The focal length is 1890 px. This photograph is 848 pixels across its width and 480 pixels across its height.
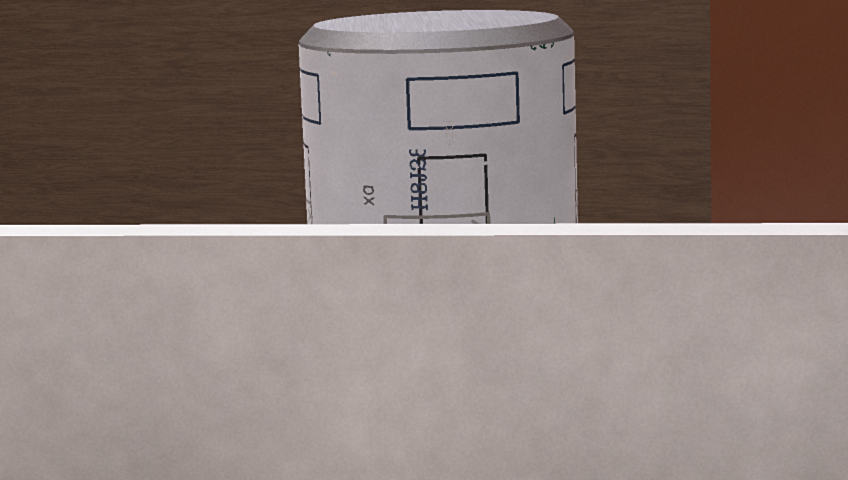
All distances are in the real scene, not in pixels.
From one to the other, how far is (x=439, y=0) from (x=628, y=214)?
0.507 meters

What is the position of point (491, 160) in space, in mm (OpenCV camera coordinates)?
(17, -20, 480)

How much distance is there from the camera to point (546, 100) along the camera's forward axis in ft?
1.599

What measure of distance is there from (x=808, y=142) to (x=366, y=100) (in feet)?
3.869

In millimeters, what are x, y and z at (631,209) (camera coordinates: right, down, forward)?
(367, -54, 3338)

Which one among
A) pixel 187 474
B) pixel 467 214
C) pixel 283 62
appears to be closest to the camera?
pixel 187 474

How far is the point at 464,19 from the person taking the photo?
0.507 metres

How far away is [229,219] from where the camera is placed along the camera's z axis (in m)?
3.540

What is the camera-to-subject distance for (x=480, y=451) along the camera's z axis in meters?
0.405

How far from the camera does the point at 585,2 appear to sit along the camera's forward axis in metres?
3.286

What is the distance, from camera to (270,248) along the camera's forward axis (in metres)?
0.404

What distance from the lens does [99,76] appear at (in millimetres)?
3550

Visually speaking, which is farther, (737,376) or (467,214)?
(467,214)

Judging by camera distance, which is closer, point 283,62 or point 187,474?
point 187,474

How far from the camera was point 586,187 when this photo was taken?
3.351 m

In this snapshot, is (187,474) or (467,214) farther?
(467,214)

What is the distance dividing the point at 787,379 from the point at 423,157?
0.126 meters

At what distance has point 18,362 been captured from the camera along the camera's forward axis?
1.375 feet

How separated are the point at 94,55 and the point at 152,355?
10.504ft

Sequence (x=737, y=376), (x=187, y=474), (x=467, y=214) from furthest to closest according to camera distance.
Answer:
(x=467, y=214) → (x=187, y=474) → (x=737, y=376)

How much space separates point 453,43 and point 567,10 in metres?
2.855

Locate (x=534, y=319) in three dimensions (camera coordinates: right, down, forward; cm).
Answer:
(2.3, 1.7, 39.7)

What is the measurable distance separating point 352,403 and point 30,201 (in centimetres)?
331.8
